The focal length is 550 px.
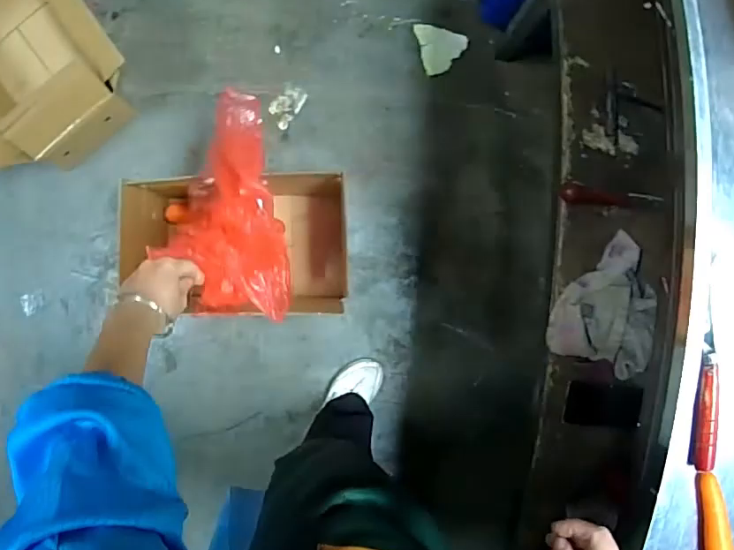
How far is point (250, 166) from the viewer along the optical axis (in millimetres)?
798

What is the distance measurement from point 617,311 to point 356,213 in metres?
0.715

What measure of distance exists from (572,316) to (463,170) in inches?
24.47

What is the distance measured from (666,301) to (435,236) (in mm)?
873

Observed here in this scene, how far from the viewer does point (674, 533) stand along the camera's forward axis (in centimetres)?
50.6

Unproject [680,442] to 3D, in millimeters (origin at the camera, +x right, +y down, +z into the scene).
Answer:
(337, 165, 488)

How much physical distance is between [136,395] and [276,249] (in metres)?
0.374

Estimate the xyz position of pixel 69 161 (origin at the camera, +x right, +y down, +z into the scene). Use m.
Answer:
(-0.741, -0.308, 1.212)

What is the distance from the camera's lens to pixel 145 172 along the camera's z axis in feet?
4.265

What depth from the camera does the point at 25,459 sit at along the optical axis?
0.294 metres

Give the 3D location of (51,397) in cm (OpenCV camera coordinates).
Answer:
(-21.3, 7.9, 31.7)

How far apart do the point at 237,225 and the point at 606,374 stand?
636mm

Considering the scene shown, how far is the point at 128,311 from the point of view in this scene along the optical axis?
0.449 m

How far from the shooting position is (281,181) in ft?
3.672

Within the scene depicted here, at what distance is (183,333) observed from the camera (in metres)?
1.301

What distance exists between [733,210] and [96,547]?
65.7 cm

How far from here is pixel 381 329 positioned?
1.341 meters

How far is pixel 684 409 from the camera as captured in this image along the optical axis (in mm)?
488
